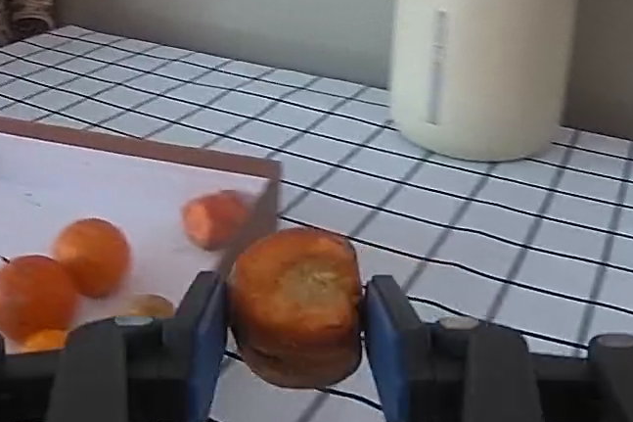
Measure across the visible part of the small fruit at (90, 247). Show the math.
True size ≈ 3.7 cm
Edge pixels: (71, 223), (118, 284)
Size in the image = √((118 - 71)² + (284 - 223)²) = 77 px
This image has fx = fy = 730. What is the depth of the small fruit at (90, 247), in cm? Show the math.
Distance = focal length · true size / size in the image = 730 · 3.7 / 77 = 35.1 cm
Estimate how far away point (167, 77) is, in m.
0.659
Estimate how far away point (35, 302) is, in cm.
30.3
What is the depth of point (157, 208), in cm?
42.2
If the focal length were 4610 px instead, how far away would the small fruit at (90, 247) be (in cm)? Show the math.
Distance = focal length · true size / size in the image = 4610 · 3.7 / 77 = 221.5 cm
